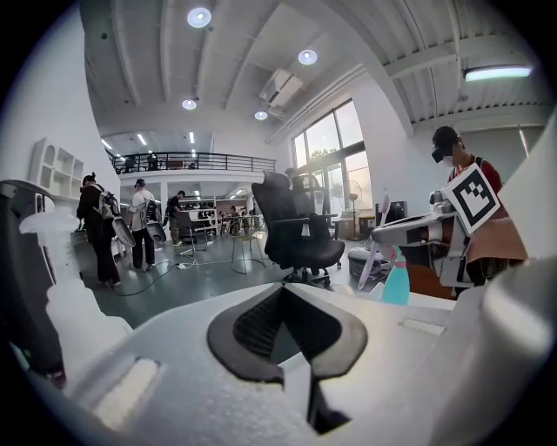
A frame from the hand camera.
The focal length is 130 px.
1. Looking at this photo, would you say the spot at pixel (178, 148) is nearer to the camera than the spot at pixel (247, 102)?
no
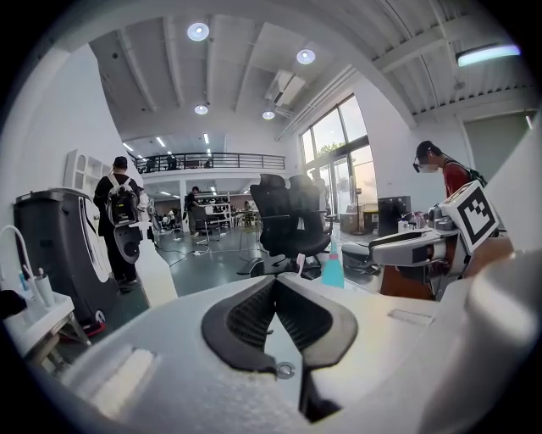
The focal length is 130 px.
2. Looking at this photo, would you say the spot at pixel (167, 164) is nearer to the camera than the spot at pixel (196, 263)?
no
